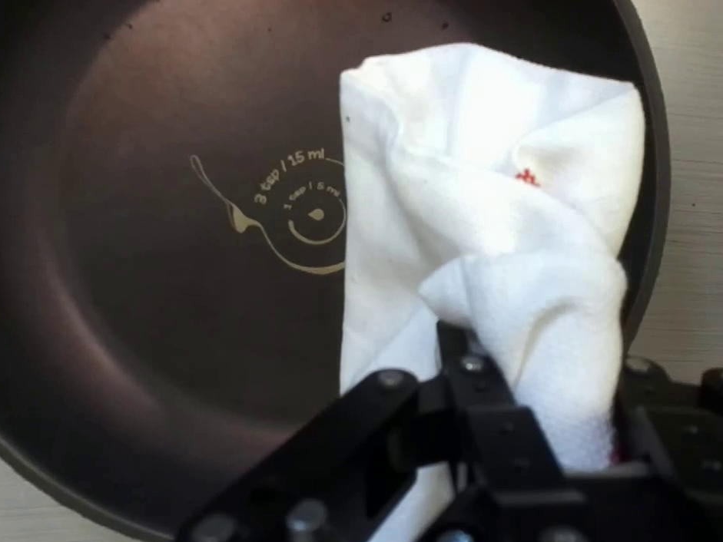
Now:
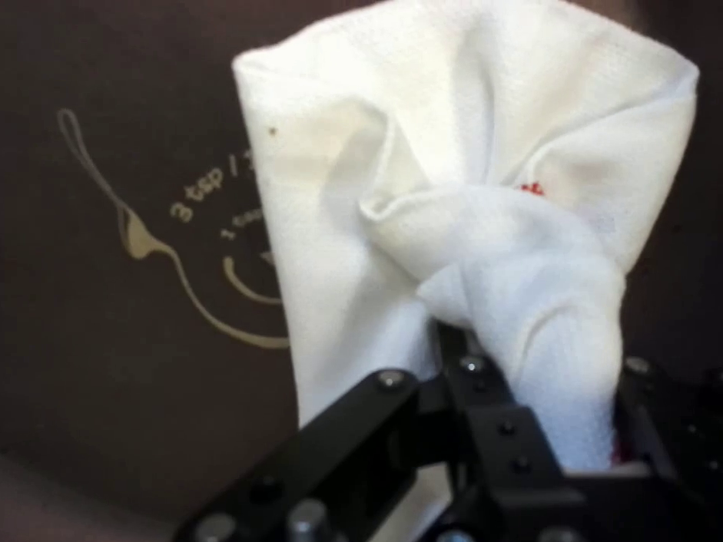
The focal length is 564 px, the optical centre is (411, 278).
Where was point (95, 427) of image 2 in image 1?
[230, 353]
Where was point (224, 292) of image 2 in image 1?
[293, 243]
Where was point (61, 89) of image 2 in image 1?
[189, 144]
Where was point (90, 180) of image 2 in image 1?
[209, 191]
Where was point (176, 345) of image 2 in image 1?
[270, 285]
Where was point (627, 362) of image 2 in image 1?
on the gripper
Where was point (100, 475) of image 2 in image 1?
[237, 390]
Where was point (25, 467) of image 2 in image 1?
[190, 393]
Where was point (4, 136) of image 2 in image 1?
[163, 176]
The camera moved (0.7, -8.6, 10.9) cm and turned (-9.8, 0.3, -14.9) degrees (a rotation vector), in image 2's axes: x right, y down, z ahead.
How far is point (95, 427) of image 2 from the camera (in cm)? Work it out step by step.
Match in image 1: (230, 353)
Lens distortion: small
With the camera's turn undone = (230, 353) rotated by (9.8, -0.3, 14.9) degrees = (226, 208)
Disparity in y = 208 - 427 = -219 px
Pixels from centre = 208 - 278 = -70 px
Depth = (focal length * move down - pixels from centre * move ahead) / disparity = (564 * (-8.6) - (-70) * 10.9) / (-219) = (-4850.4 - (-763)) / (-219) = -4087.4 / (-219) = 18.7 cm
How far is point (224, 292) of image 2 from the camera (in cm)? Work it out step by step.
Match in image 1: (293, 243)
Lens distortion: small
With the camera's turn undone = (293, 243) rotated by (9.8, -0.3, 14.9) degrees = (312, 114)
Disparity in y = 114 - 292 = -178 px
Pixels from centre = 114 - 278 = -164 px
Depth = (focal length * move down - pixels from centre * move ahead) / disparity = (564 * (-8.6) - (-164) * 10.9) / (-178) = (-4850.4 - (-1787.6)) / (-178) = -3062.8 / (-178) = 17.2 cm
